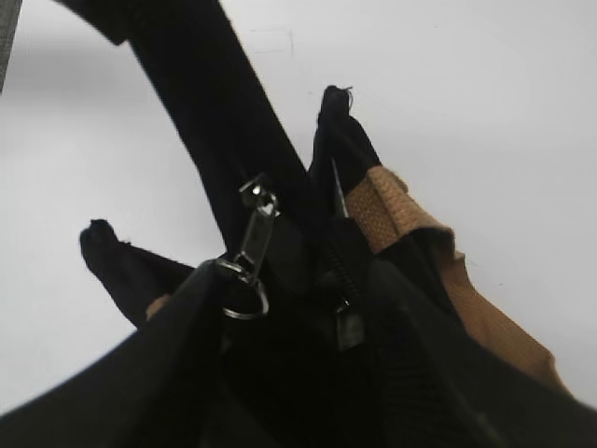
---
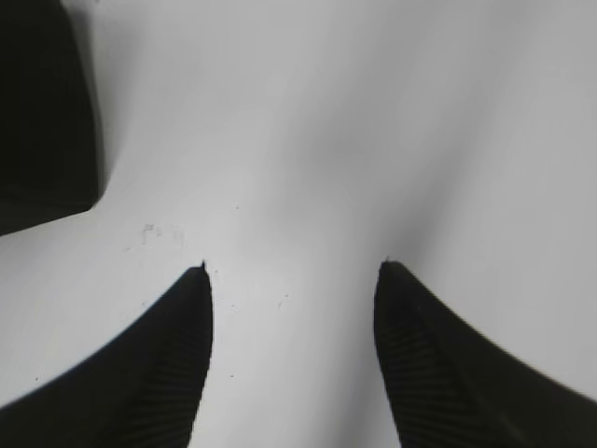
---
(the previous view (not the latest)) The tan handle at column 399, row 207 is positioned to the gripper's right.
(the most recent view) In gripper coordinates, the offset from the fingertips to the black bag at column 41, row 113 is 15.2 centimetres left, 0.9 centimetres up and 18.5 centimetres forward.
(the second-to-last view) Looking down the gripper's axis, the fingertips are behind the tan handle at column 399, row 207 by 2.5 centimetres.
